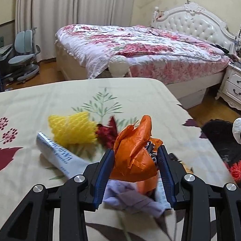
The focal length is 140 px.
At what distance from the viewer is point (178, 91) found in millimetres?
1059

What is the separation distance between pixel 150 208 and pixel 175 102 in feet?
0.912

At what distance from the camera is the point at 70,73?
142.3 cm

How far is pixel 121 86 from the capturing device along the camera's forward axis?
385 mm

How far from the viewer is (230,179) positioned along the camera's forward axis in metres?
0.179

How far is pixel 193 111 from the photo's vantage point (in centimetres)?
140.5

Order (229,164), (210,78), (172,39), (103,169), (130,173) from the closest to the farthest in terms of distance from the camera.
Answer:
(103,169) < (130,173) < (229,164) < (210,78) < (172,39)

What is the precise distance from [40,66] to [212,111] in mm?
2898

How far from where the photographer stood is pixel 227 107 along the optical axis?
1524mm

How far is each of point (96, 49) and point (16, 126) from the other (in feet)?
1.960

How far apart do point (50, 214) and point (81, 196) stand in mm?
23

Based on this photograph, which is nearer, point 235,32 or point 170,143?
point 170,143

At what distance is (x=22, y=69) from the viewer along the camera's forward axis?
6.379ft

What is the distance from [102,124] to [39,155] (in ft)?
0.391

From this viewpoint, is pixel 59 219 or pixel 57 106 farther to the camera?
pixel 57 106

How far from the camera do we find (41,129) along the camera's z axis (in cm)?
24.2

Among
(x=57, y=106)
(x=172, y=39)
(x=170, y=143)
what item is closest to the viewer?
(x=170, y=143)

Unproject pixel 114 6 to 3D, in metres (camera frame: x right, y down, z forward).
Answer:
(-0.205, -2.406, 2.342)

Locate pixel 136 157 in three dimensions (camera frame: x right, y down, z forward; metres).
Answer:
(0.012, 0.030, 0.112)

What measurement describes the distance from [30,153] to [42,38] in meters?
2.765

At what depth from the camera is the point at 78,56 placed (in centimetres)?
79.4

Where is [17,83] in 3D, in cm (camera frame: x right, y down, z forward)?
(-163.1, -55.4, 176.1)
